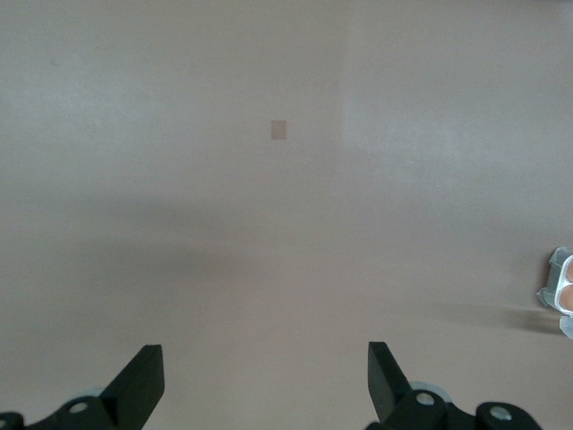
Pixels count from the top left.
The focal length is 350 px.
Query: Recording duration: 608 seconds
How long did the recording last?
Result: The recording lasted 608 seconds.
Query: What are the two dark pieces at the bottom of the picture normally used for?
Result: They are gripper fingers, normally used for grasping and holding objects.
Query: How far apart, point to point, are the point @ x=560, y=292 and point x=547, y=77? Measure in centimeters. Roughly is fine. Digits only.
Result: 34
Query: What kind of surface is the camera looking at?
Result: A plain, pale, slightly shiny surface
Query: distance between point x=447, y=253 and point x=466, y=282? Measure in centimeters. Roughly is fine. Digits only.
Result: 6
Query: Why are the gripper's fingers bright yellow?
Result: They aren't yellow; the gripper's fingers are black.
